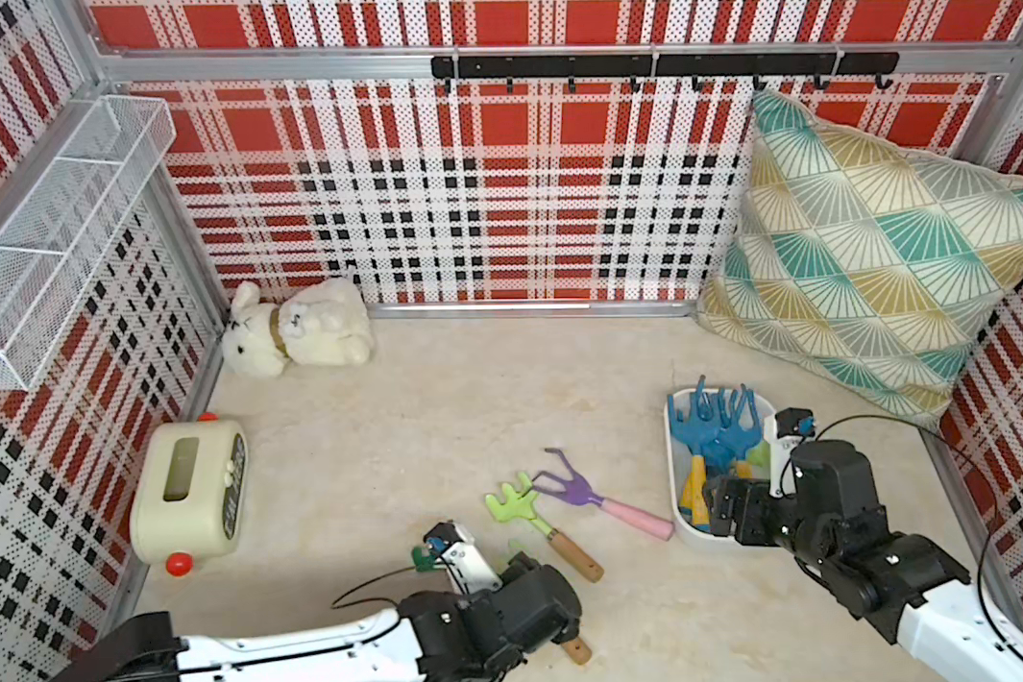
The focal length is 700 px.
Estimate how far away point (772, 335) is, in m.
1.094
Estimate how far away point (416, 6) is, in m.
0.878
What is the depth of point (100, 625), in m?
0.933
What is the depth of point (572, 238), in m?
1.201
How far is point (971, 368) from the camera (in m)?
1.052
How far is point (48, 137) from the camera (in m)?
0.832
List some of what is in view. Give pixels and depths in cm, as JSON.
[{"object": "black hook rail", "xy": [819, 64], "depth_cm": 90.6}, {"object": "white plush bunny toy", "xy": [328, 322], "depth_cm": 106.7}, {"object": "teal yellow patterned pillow", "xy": [862, 266], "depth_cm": 93.6}, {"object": "cream toy clock radio", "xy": [189, 487], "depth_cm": 90.0}]
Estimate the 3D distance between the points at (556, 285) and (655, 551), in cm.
53.2
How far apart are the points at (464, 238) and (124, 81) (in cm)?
52.4
